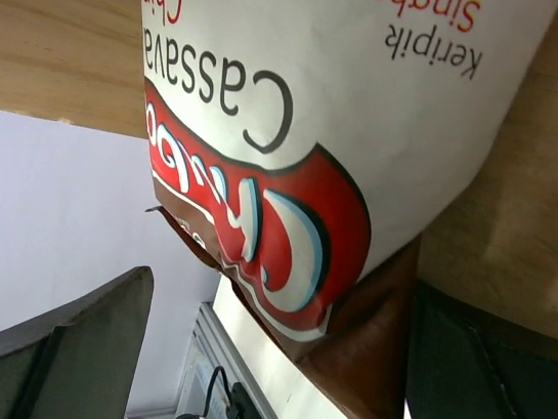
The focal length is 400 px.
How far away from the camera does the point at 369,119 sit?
0.085 m

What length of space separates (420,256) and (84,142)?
23.02 inches

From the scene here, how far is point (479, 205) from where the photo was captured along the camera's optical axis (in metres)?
0.123

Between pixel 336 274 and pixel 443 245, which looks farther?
pixel 443 245

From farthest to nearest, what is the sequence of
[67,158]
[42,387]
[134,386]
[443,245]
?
[134,386] > [67,158] > [443,245] > [42,387]

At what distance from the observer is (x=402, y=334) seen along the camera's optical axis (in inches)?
4.39

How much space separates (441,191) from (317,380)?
63 mm

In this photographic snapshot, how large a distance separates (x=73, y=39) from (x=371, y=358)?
0.572ft

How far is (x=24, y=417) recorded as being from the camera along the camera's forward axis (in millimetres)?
70

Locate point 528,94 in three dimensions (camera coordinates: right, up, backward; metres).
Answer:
(0.070, 0.032, -0.115)

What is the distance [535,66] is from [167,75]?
0.107 metres

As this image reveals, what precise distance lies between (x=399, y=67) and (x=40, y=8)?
15.7cm

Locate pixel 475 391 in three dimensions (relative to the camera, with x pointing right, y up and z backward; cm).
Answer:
(4.0, -3.7, -8.1)

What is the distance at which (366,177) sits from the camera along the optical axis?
8.9 centimetres

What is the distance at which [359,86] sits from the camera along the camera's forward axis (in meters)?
0.083

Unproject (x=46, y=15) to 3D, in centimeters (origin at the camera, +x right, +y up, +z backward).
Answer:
(-9.7, 8.0, -16.5)

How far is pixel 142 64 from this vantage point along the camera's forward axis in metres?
0.187

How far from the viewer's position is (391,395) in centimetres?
11.2

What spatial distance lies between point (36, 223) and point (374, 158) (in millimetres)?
653

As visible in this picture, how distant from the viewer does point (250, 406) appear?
0.602m

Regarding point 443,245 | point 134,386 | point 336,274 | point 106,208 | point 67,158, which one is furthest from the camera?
point 134,386

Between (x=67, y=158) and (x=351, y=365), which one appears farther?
(x=67, y=158)

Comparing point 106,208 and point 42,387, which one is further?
point 106,208
